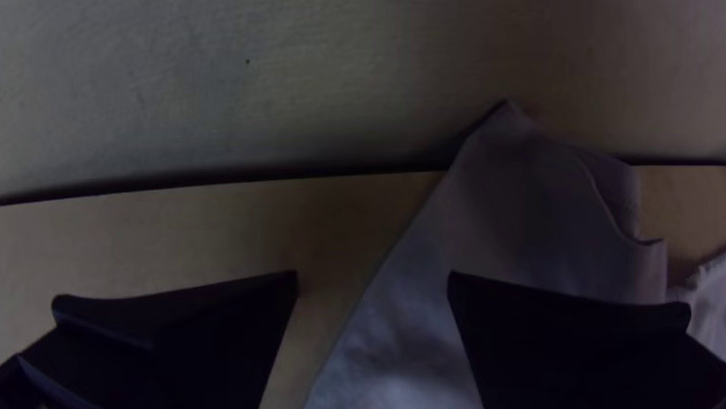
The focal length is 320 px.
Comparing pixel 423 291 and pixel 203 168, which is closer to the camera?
pixel 423 291

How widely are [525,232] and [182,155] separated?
172mm

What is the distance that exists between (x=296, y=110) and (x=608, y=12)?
0.477ft

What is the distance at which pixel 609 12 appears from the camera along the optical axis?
8.6cm

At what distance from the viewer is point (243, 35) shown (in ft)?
0.314

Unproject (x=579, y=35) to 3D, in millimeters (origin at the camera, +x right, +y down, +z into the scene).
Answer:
(92, -72, 100)

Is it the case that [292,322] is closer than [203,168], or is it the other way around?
[292,322]

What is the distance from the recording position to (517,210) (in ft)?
0.430

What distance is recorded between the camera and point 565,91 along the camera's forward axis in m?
0.132

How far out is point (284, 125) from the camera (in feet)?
0.466

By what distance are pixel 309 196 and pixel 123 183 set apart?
0.127 metres

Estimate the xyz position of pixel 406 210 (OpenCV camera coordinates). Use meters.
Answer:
(0.019, 0.003, 0.143)

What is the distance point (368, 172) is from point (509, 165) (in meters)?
0.073

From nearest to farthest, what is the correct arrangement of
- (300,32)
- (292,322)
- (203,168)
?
(300,32) → (292,322) → (203,168)

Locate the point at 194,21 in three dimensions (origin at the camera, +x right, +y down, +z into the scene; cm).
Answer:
(-5.8, -6.1, 8.5)

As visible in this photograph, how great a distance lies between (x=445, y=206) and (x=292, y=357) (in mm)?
88

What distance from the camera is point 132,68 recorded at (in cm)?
9.5

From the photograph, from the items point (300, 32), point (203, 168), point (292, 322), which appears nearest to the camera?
point (300, 32)

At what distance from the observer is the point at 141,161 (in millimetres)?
146

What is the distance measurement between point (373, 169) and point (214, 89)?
9.6 cm

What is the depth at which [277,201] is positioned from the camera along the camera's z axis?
0.140m

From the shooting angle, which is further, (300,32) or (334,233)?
(334,233)

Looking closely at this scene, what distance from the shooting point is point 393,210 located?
0.142m
